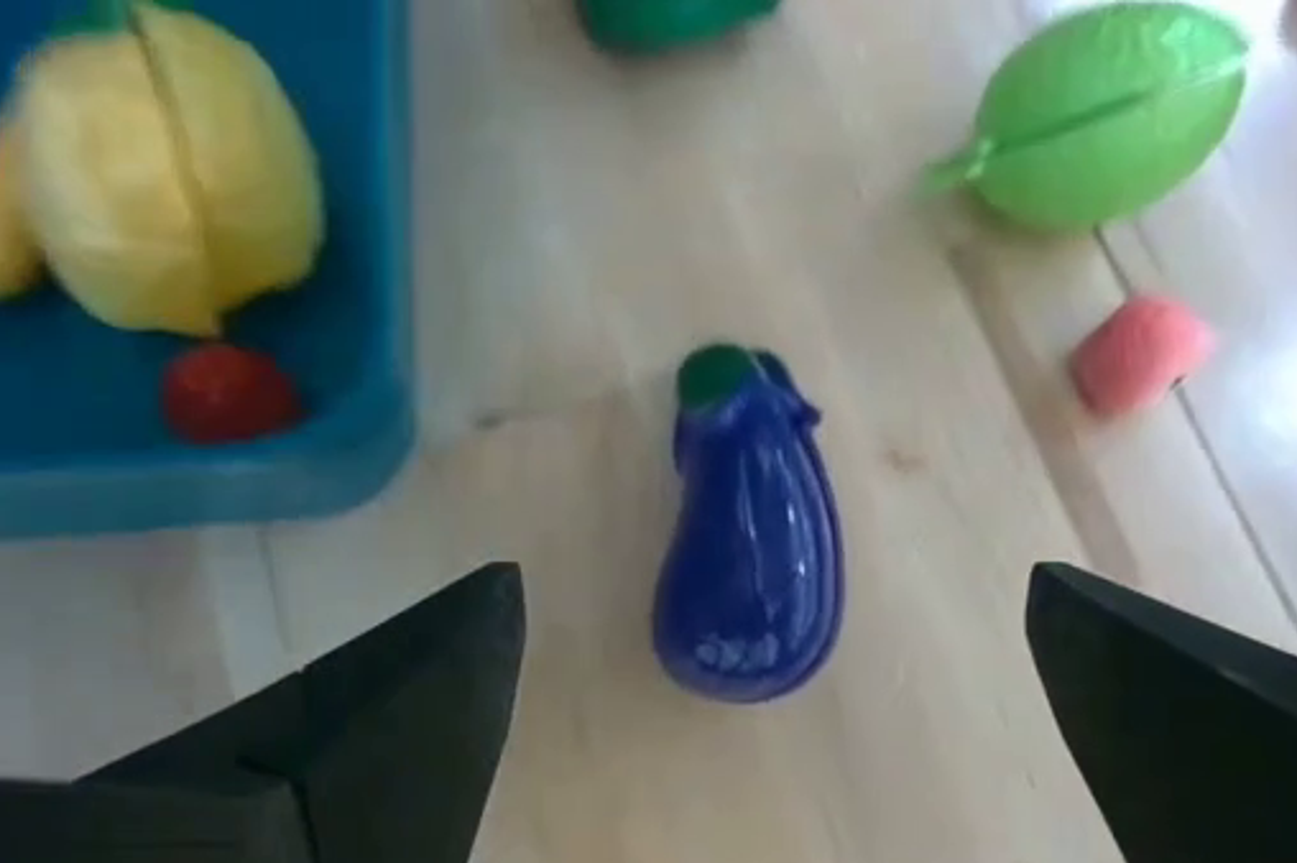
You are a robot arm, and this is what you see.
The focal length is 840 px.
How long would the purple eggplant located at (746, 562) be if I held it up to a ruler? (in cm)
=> 7.0
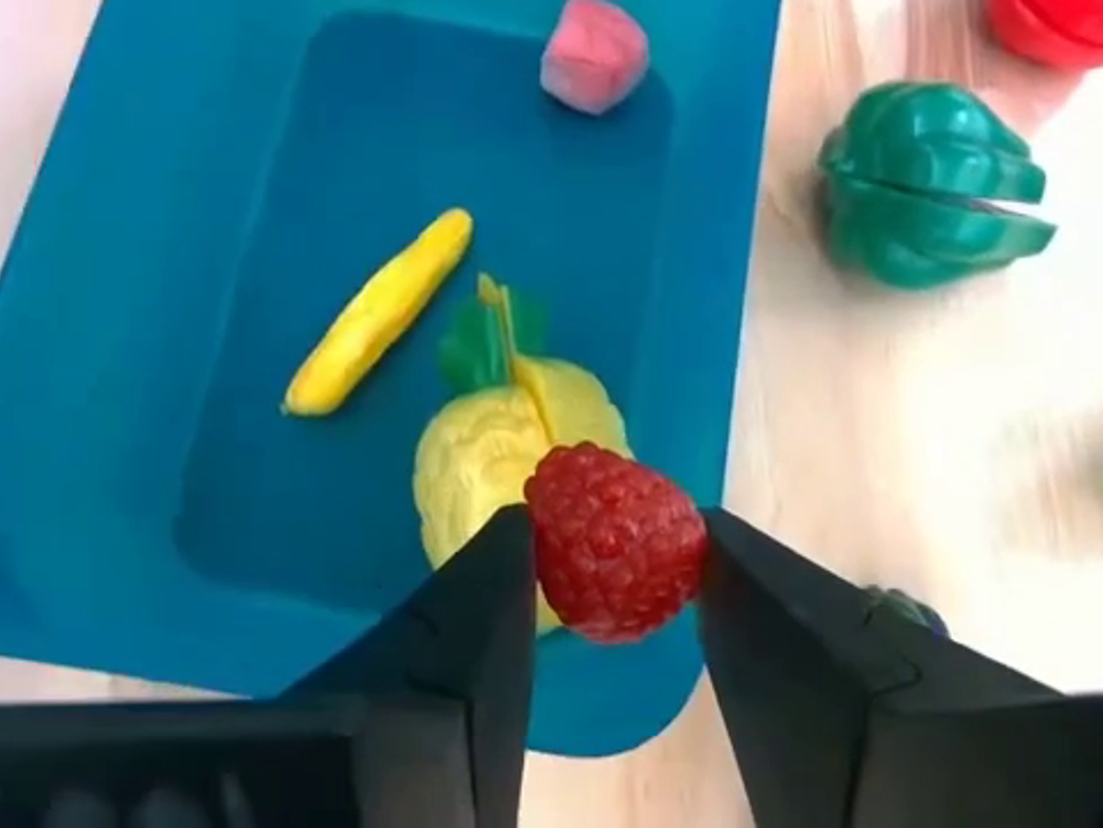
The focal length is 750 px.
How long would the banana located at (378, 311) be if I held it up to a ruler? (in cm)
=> 6.7
